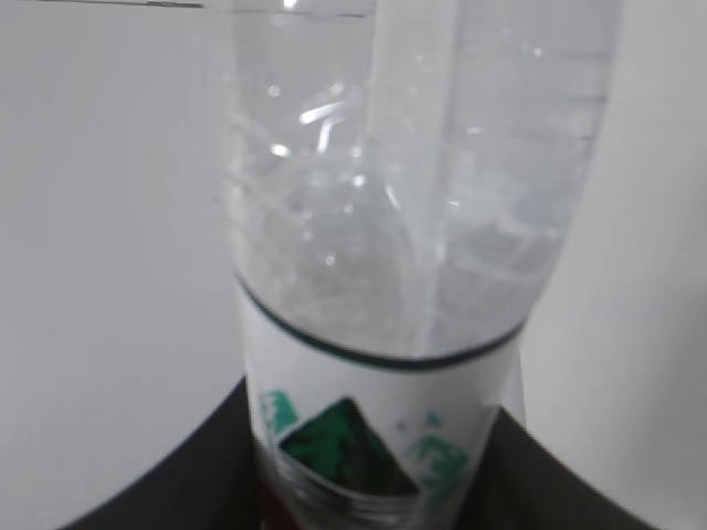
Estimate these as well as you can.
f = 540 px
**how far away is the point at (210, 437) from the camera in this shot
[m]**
0.086 m.

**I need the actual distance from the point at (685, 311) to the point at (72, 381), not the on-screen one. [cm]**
31.9 cm.

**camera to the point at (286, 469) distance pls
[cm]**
7.6 cm.

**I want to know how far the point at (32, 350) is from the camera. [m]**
0.325 m.

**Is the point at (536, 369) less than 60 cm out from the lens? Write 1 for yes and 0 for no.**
1

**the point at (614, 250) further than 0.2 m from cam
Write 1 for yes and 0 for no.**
1

